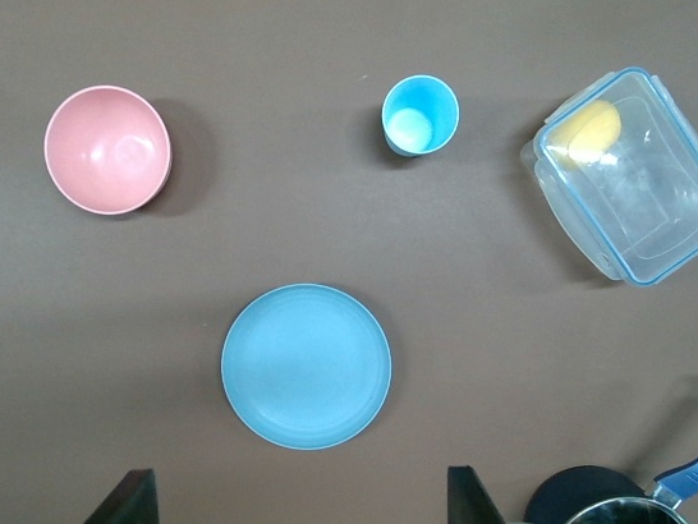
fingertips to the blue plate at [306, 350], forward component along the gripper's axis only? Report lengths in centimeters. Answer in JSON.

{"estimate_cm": 43.3}

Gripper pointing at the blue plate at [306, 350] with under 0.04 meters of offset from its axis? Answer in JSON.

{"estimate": false}

